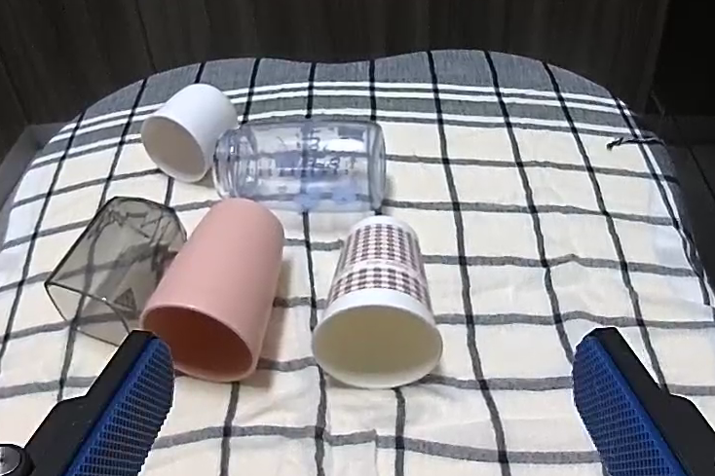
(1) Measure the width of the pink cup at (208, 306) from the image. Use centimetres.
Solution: Somewhere near 6.6 centimetres.
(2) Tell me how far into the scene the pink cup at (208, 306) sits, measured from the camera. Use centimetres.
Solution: Maybe 31.9 centimetres.
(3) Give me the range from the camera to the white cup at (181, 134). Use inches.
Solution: The depth is 18.5 inches.
